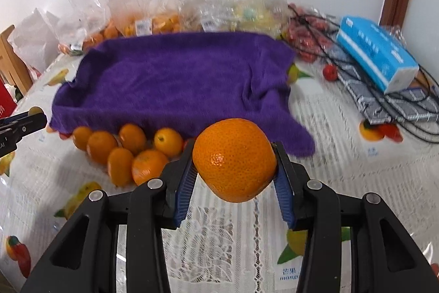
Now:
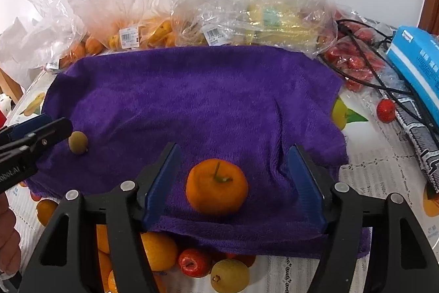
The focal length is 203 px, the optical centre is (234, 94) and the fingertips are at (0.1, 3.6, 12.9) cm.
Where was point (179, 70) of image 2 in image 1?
[183, 48]
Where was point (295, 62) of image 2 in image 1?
[262, 41]
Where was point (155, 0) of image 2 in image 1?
[165, 0]
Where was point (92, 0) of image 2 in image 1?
out of view
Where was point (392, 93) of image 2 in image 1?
[335, 61]
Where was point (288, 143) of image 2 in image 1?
[255, 86]
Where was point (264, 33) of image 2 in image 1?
[242, 23]
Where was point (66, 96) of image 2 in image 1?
[95, 66]
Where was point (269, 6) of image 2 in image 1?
[246, 5]
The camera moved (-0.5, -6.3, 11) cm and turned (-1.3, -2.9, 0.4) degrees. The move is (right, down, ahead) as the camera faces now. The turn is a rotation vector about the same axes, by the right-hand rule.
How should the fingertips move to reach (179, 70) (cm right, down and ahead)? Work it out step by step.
Match in image 1: (183, 48)
Lens distortion: too large to triangulate
Depth ≈ 25.9 cm
Right of the camera ≈ -7.3 cm
Down from the camera ≈ -3.2 cm
From the fingertips = (right, down, depth) - fingertips = (-7.3, -3.2, 25.9) - (0.1, 3.6, 12.9) = (-7.4, -6.8, 13.0) cm
If I closed now, would that point be between the fingertips? no
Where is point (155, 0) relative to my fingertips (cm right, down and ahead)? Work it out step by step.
Match in image 1: (165, 0)
Lens distortion: large, but it mostly cancels out here
Corrected for the turn = (165, 0) rotated by (1.3, 2.9, -0.4) degrees = (175, -4)
Shift in x = 175 - 155 = 20 px
Pixels from centre = 175 - 234 = -59 px
Depth = (focal length · move right - pixels from centre · move ahead) / shift = (203 · (-0.5) - (-59) · 11) / 20 = (-101.5 - (-649)) / 20 = 547.5 / 20 = 27.4 cm
Right of the camera ≈ -12.3 cm
Down from the camera ≈ -14.5 cm
From the fingertips = (right, down, depth) - fingertips = (-12.3, -14.5, 27.4) - (0.1, 3.6, 12.9) = (-12.4, -18.1, 14.5) cm
If I closed now, would that point be between the fingertips? no
